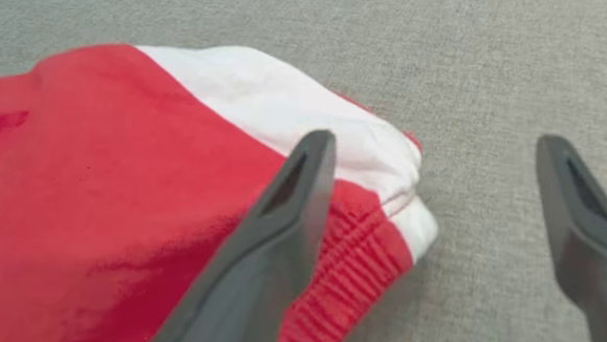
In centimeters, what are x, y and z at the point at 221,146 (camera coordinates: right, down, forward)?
(-2.1, -0.7, 14.7)

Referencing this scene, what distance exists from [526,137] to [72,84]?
14.5 centimetres

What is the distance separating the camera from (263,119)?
0.156 metres

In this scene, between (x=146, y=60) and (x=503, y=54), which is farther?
(x=503, y=54)

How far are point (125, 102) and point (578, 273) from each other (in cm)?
12.9

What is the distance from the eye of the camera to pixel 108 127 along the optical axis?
153mm

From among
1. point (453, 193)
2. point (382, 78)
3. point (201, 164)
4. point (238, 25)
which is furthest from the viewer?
point (238, 25)

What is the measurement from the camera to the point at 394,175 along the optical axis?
0.455 feet

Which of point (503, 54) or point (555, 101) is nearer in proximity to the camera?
point (555, 101)

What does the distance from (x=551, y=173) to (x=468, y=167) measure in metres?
0.084

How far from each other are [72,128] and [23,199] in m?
0.022

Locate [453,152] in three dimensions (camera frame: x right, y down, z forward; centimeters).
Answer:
(5.2, -0.6, 17.8)

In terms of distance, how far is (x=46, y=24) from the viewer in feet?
0.994

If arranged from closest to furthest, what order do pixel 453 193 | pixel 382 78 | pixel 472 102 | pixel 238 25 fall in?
pixel 453 193 < pixel 472 102 < pixel 382 78 < pixel 238 25

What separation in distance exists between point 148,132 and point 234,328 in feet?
0.296

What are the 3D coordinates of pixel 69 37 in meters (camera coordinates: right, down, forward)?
(-0.114, -0.068, 0.290)

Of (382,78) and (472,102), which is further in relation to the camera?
(382,78)

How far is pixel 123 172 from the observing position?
0.143 metres

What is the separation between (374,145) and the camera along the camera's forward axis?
0.470 ft

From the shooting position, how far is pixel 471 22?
0.760ft

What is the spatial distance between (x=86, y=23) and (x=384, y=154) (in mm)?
215

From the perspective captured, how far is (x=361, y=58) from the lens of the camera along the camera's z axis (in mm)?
228

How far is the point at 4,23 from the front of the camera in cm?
31.4
